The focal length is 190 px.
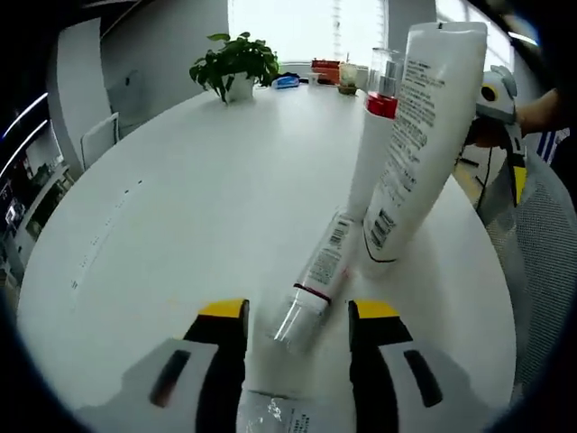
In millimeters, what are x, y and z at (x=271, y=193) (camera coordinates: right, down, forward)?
(-26, -28, 235)

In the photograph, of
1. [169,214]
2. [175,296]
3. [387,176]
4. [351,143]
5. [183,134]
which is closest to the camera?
[387,176]

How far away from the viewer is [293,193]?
234mm

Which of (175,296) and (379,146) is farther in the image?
(175,296)

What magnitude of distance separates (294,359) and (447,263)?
18.2cm

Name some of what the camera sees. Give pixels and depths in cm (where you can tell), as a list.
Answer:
- red collar (381,106): 9.9 cm
- tall white tube (422,135): 6.6 cm
- clear sachet (275,417)
- clear cap (299,319)
- white table (180,198): 23.5 cm
- potted plant (233,63): 50.7 cm

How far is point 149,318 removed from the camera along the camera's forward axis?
120mm

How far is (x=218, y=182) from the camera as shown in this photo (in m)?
0.26

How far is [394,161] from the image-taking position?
92 millimetres

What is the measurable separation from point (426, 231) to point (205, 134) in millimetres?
487

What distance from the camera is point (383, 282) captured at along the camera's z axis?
0.15m

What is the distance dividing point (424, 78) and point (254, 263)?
0.18 meters

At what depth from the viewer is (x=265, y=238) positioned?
187 millimetres

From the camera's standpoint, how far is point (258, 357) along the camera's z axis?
11.0cm

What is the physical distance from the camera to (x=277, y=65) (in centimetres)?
66.3

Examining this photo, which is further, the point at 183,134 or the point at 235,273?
the point at 183,134

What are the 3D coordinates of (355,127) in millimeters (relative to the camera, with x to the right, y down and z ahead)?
(151, -212, 406)

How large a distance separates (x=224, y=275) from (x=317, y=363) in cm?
10.8
